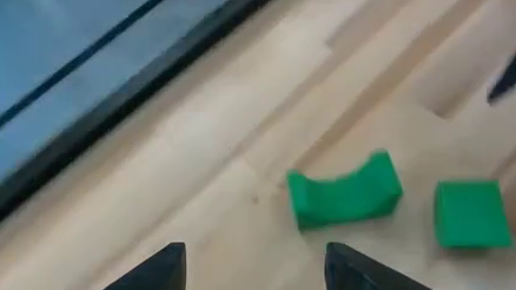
remaining fingertip advance to the green block located at (357, 197) (mm)? Leave out the unit. Answer: 120
Is the green block located at (357, 197) right of the gripper or left of it? Answer: right
